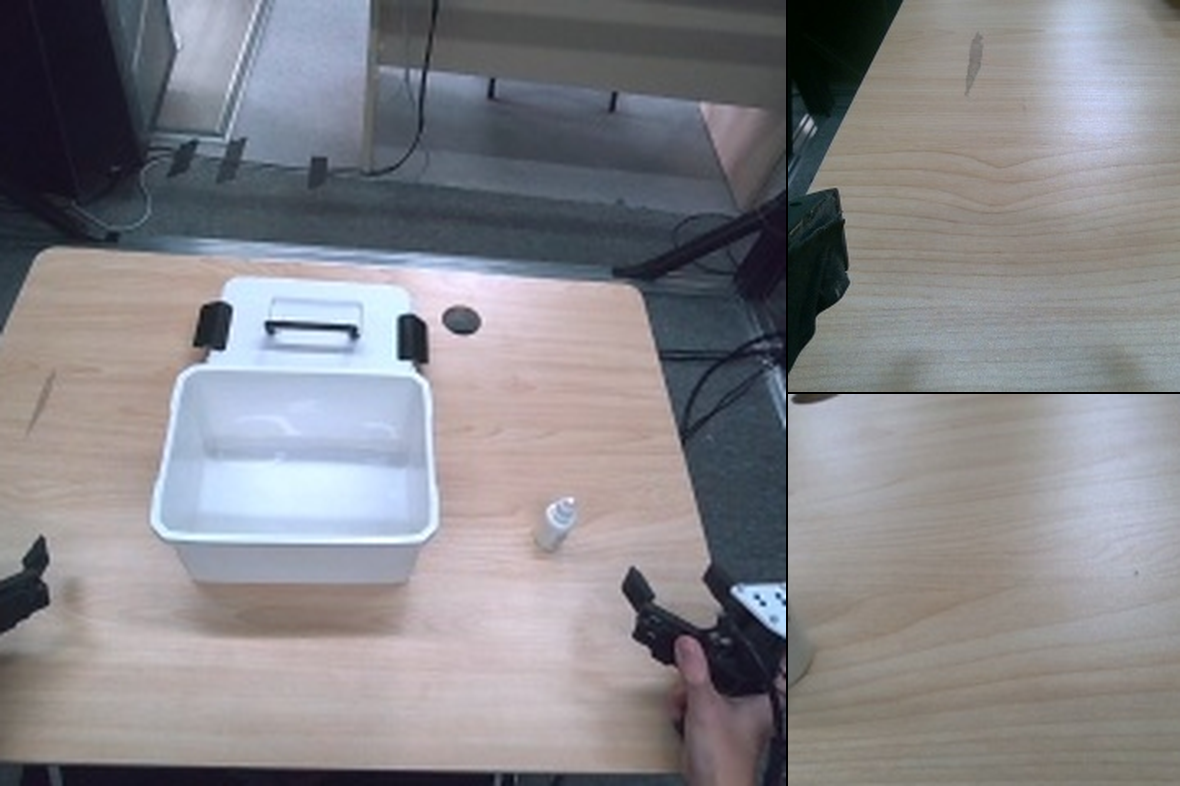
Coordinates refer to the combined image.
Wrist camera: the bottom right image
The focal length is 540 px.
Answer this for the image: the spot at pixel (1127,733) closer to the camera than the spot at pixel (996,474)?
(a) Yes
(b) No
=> (a) Yes
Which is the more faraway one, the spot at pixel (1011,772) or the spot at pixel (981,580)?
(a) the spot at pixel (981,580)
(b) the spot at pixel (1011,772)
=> (a) the spot at pixel (981,580)
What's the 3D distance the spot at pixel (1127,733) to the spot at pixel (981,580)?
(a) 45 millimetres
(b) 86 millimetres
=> (b) 86 millimetres
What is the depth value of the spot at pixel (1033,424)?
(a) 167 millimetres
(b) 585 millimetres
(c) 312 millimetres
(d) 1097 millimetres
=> (c) 312 millimetres
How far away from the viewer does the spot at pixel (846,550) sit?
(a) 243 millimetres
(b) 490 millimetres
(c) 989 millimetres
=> (a) 243 millimetres
